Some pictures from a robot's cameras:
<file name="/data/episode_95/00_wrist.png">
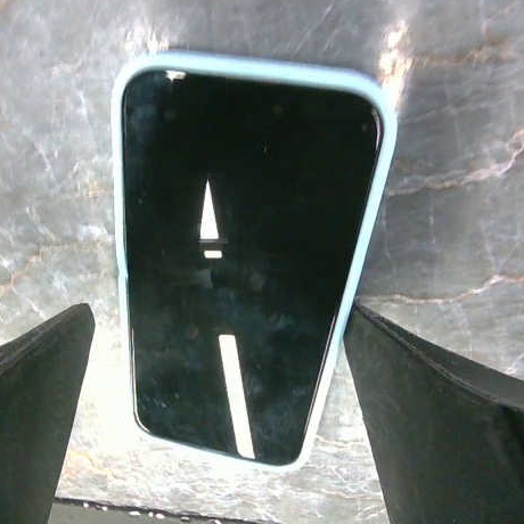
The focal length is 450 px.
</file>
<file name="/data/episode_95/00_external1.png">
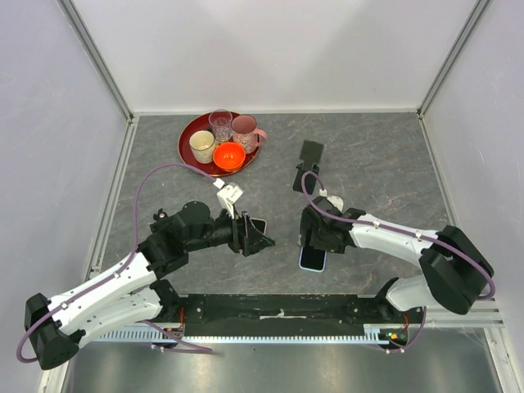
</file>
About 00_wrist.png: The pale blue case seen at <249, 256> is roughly 8.0 cm across.
